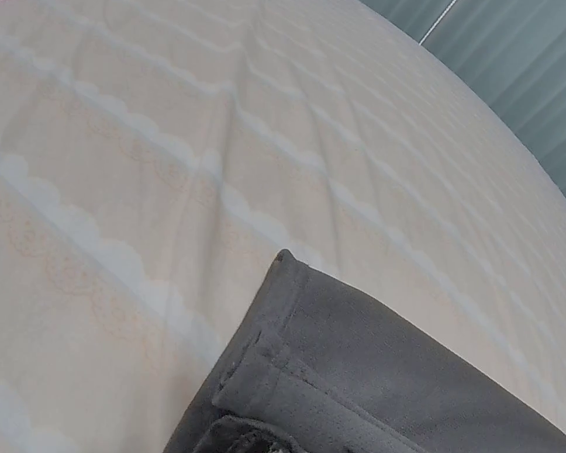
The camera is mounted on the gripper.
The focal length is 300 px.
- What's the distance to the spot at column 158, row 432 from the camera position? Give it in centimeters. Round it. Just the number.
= 9
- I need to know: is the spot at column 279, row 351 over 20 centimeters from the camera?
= No.
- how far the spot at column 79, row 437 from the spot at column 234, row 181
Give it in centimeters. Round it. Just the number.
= 15
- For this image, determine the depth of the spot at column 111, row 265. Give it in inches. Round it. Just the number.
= 5
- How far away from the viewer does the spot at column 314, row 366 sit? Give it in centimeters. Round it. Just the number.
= 12
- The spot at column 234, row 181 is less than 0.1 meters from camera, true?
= No.
